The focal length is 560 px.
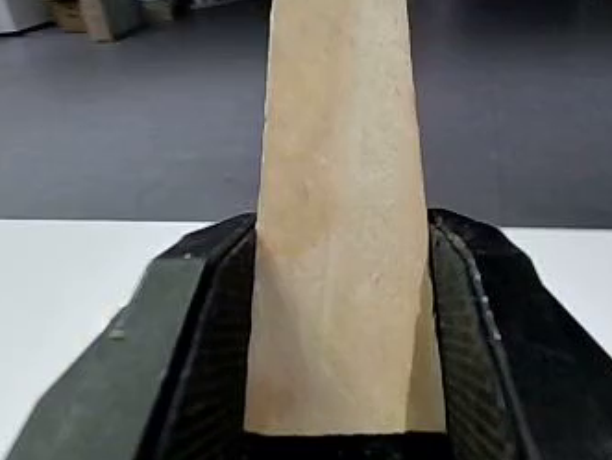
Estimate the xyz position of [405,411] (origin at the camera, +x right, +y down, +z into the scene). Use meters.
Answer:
(0.015, 0.027, 0.084)

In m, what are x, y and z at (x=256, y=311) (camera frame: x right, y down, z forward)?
(-0.008, 0.013, 0.092)

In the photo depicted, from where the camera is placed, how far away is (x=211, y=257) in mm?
80

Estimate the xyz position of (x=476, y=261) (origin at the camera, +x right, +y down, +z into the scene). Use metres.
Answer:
(0.023, 0.004, 0.077)

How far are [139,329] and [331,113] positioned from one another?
0.181ft

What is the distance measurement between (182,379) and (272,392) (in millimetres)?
28

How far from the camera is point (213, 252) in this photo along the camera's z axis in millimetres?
83

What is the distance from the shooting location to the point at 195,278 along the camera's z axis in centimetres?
7.6

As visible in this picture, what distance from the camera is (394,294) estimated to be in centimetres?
9.0

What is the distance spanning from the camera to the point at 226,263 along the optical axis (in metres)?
0.082

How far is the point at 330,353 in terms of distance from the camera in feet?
0.289

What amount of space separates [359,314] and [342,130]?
34 millimetres

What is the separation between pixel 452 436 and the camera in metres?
0.079

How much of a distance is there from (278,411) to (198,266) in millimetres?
26

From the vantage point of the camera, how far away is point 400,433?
0.272 ft

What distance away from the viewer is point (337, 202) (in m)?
0.097

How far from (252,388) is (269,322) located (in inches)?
0.41
